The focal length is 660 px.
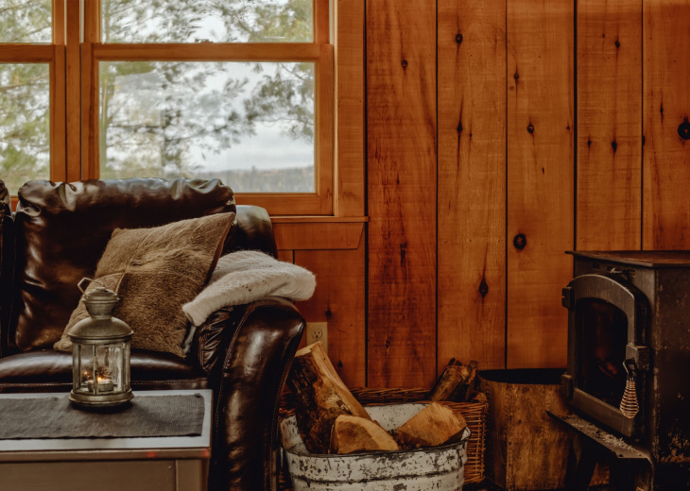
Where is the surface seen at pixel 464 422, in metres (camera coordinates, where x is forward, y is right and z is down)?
(1.88, 0.34, 0.50)

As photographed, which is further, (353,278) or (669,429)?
(353,278)

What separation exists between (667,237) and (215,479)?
2.03 m

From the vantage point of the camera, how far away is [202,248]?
1.88 meters

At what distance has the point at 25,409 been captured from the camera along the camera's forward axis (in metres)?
1.25

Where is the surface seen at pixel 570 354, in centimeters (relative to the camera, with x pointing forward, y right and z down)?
(212, 72, 35)

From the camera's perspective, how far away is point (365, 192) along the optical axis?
2.57 metres

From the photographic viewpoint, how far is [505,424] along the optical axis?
2.19m

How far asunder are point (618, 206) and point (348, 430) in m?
1.53

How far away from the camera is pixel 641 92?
8.64 feet

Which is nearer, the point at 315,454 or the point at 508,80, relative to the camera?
the point at 315,454

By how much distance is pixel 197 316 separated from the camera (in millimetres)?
1684

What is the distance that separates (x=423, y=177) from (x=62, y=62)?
1.48 metres

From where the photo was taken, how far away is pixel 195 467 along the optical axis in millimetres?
1052

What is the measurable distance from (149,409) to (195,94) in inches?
65.8

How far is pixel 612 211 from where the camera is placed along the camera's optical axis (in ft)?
8.64

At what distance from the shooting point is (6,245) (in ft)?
6.95

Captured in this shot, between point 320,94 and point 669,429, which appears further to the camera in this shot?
point 320,94

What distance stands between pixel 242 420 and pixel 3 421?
0.53 meters

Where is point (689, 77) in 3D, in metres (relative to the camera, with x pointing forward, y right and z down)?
(2.65, 1.37, -0.67)

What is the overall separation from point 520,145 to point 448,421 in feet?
3.97
